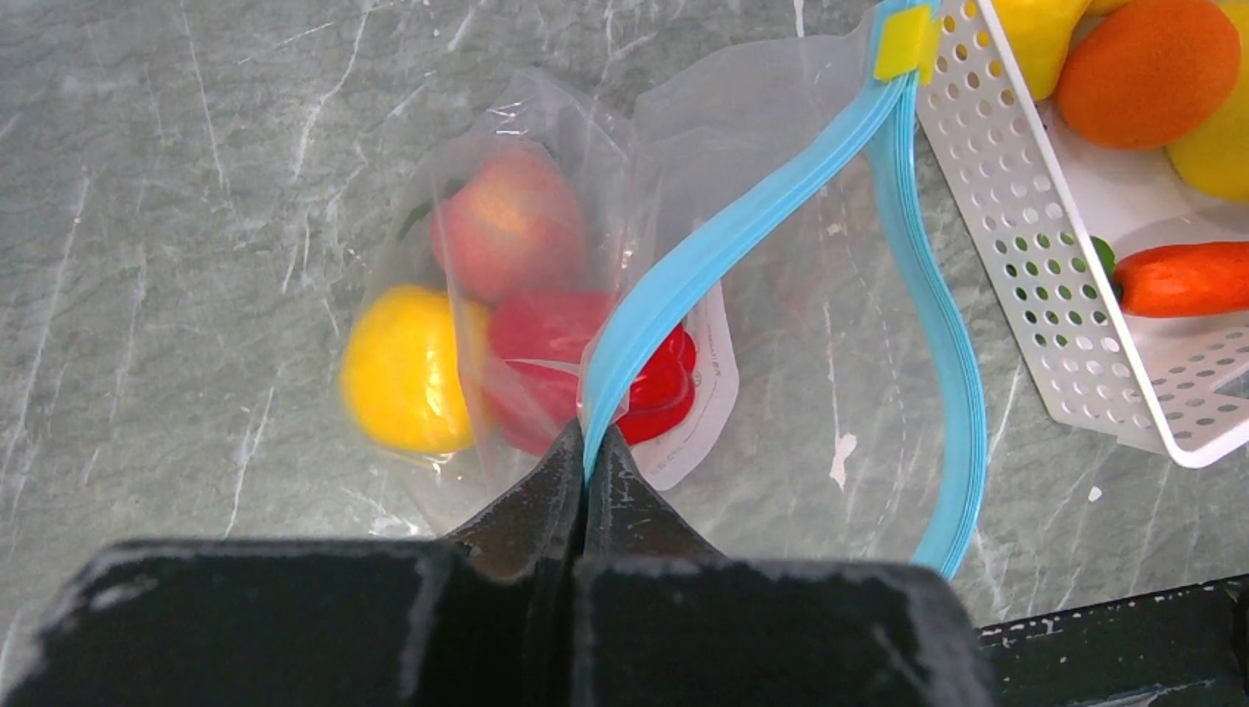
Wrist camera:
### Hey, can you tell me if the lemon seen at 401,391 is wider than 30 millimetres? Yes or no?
Yes

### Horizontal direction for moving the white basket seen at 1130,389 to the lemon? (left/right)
Left

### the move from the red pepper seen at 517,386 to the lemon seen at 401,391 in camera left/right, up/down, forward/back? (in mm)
Left by 47 millimetres, down by 2 millimetres and back by 8 millimetres

